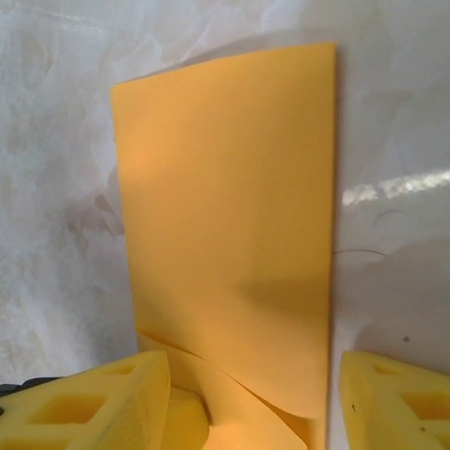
gripper line to the paper near <226, 139>, vertical (wrist cam): up by 5 centimetres
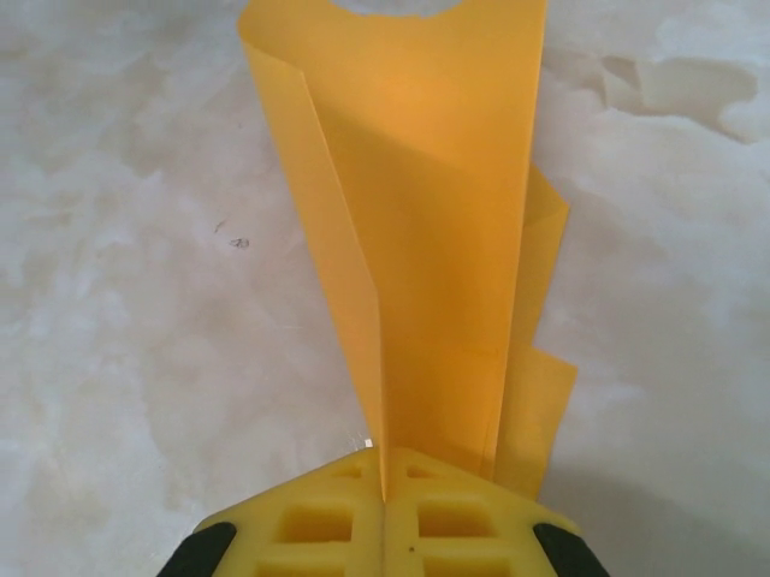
gripper line to the paper near <402, 117>, vertical (wrist cam): up by 6 centimetres
